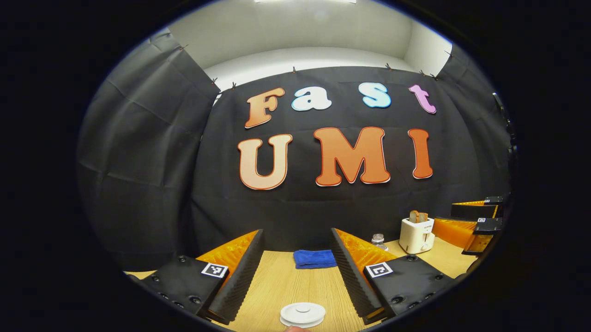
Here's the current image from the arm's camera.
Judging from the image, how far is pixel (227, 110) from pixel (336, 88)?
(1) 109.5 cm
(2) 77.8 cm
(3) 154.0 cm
2
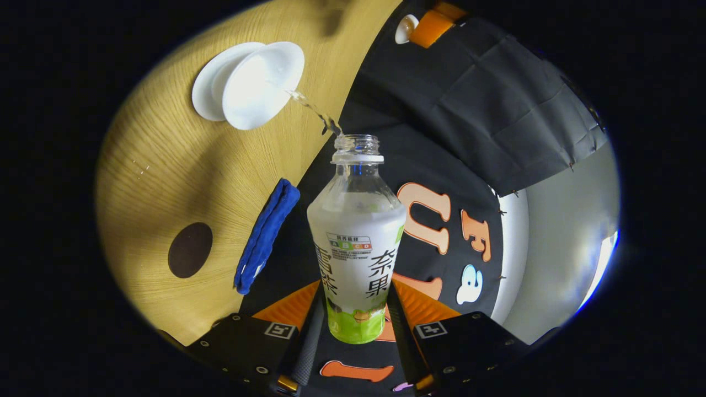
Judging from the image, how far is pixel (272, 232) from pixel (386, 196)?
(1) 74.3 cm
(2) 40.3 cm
2
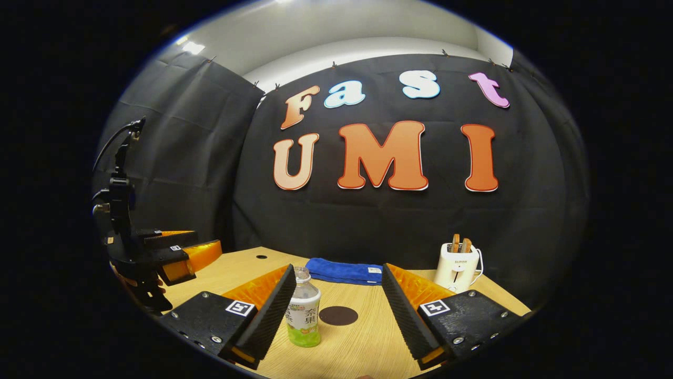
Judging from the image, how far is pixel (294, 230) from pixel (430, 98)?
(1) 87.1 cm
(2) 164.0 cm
1
